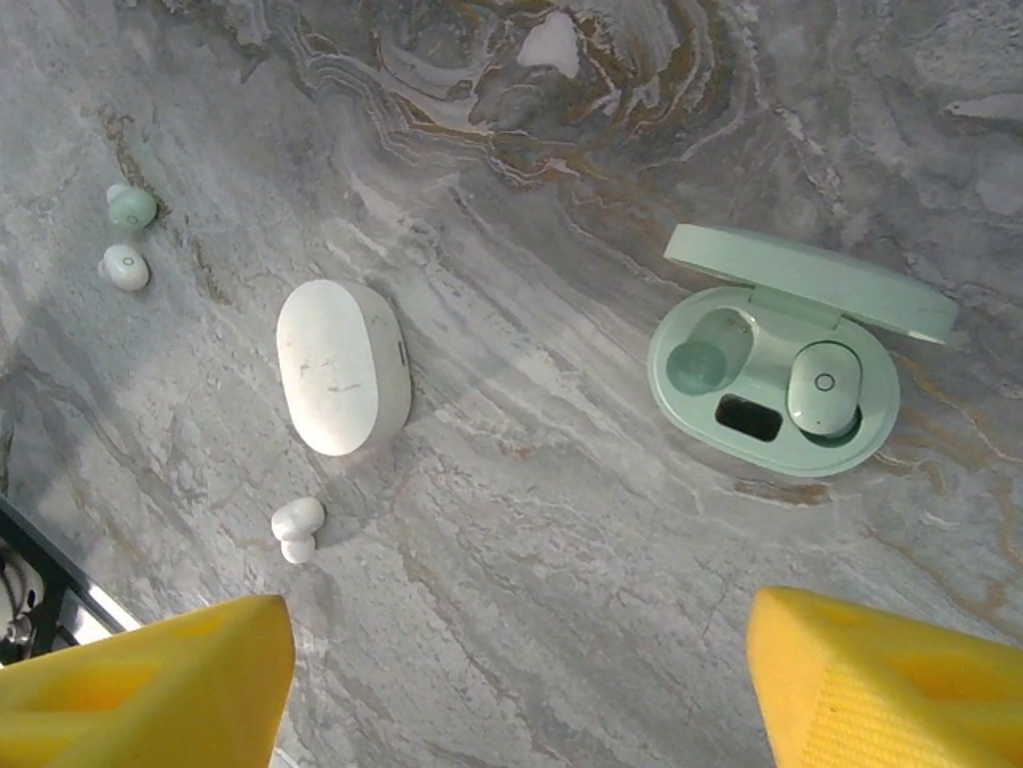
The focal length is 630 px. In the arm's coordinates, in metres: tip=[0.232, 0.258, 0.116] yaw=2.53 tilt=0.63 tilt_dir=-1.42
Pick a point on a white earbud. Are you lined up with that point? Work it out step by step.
White earbud: pixel (299, 519)
Where the gripper would land, going straight down: (672, 502)
Error right in the image ≈ -0.138 m
Error up in the image ≈ -0.015 m
Image right, in the arm's axes = (cos(yaw), sin(yaw)) = (cos(2.53), sin(2.53)) = (-0.819, 0.574)
Image up, in the arm's axes = (-sin(yaw), cos(yaw)) = (-0.574, -0.819)
Move = error right × image right + error up × image up = -0.138 × (-0.819, 0.574) + (-0.015) × (-0.574, -0.819) = (0.122, -0.067) m
Target = tip + move = (0.232, 0.258) + (0.122, -0.067) = (0.354, 0.191) m
Distance to move = √(0.122² + (-0.067)²) = 0.139 m
Lined up (within 0.02 m)? 0.139 ≥ 0.02, so no
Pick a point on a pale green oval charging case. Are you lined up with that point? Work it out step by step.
Pale green oval charging case: pixel (720, 388)
Where the gripper would land, going straight down: (672, 502)
Error right in the image ≈ 0.017 m
Error up in the image ≈ 0.034 m
Image right, in the arm's axes = (cos(yaw), sin(yaw)) = (cos(2.53), sin(2.53)) = (-0.819, 0.574)
Image up, in the arm's axes = (-sin(yaw), cos(yaw)) = (-0.574, -0.819)
Move = error right × image right + error up × image up = 0.017 × (-0.819, 0.574) + 0.034 × (-0.574, -0.819) = (-0.033, -0.018) m
Target = tip + move = (0.232, 0.258) + (-0.033, -0.018) = (0.199, 0.240) m
Distance to move = √((-0.033)² + (-0.018)²) = 0.038 m
Lined up (within 0.02 m)? 0.038 ≥ 0.02, so no
